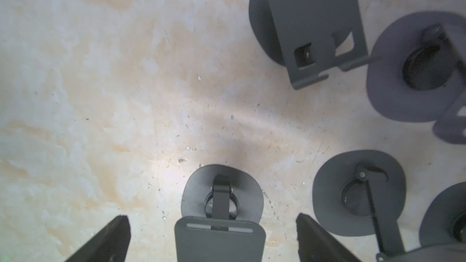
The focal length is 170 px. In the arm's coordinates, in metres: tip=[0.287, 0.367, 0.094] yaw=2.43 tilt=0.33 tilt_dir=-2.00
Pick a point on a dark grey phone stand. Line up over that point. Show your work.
Dark grey phone stand: pixel (219, 232)
Where the gripper would land: (222, 162)
Error right in the picture ≈ 0.002 m
Error up in the picture ≈ -0.018 m
Picture right, in the arm's axes = (cos(yaw), sin(yaw)) = (cos(2.43), sin(2.43)) = (-0.757, 0.653)
Picture up, in the arm's axes = (-sin(yaw), cos(yaw)) = (-0.653, -0.757)
Move = error right × picture right + error up × picture up = 0.002 × (-0.757, 0.653) + (-0.018) × (-0.653, -0.757) = (0.010, 0.015) m
Target = tip + move = (0.287, 0.367) + (0.010, 0.015) = (0.297, 0.382) m
Length of the move = √(0.010² + 0.015²) = 0.018 m
Lined up to begin with (within 0.02 m)? 0.018 < 0.02, so yes
